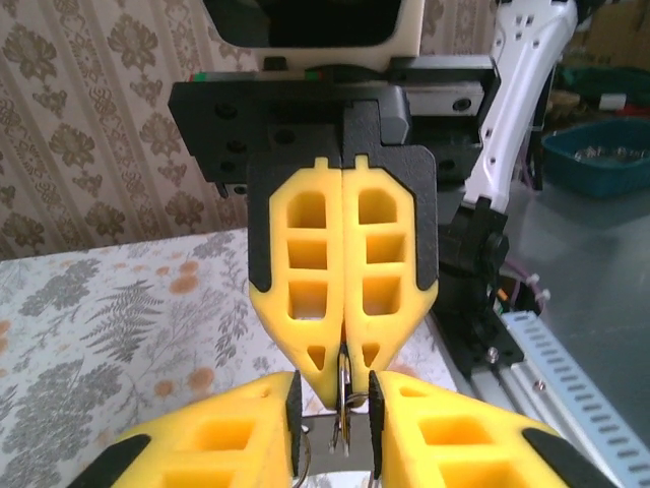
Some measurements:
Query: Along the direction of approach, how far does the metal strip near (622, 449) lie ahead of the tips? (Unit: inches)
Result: 6.0 in ahead.
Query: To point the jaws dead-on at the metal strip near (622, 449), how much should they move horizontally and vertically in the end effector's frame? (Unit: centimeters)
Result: It's 24.5 cm to the right and 22.8 cm down in the gripper's frame.
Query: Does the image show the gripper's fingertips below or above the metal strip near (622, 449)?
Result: In the image, the gripper's fingertips are above the metal strip near (622, 449).
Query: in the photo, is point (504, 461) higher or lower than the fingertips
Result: Point (504, 461) is lower in the photo.
